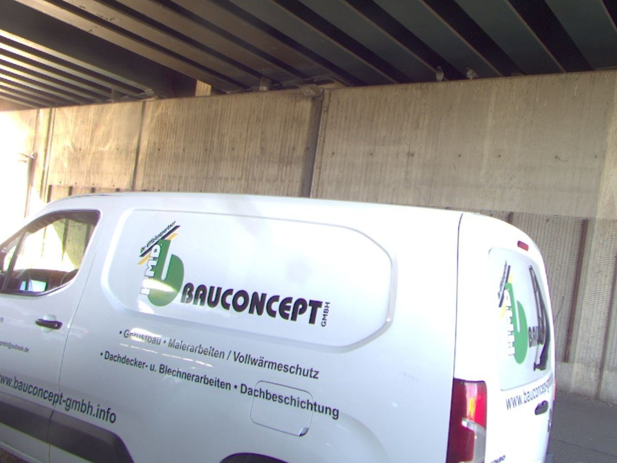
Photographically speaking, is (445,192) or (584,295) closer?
(584,295)

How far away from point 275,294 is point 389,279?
52 centimetres

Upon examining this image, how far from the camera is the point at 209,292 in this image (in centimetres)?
236

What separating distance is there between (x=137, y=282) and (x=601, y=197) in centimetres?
663

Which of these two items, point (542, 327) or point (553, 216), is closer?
point (542, 327)

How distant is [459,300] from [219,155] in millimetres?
10469

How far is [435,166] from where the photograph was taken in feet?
28.1

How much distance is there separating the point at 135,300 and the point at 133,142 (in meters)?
11.7

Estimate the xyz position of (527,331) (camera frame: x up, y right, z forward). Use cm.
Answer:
(-40, 91, 204)

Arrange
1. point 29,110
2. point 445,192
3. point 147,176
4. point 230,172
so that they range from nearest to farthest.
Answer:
point 445,192 < point 230,172 < point 147,176 < point 29,110

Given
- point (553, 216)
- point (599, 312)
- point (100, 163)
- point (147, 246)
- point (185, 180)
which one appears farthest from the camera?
point (100, 163)

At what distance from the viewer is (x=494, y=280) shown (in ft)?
5.98

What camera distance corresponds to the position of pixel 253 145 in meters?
11.1

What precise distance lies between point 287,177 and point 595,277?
19.4 ft

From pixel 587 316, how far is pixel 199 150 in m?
8.70

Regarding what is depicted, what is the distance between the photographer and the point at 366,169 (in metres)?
9.33

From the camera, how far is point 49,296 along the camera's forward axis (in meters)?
2.96

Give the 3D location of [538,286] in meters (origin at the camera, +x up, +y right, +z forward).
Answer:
(-0.24, 1.07, 2.30)

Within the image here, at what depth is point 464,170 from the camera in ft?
27.0

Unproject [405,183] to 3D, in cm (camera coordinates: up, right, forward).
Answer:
(79, 167, 884)

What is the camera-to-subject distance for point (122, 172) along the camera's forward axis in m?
13.7

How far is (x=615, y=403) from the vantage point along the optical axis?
645cm

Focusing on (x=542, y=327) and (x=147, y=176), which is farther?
(x=147, y=176)
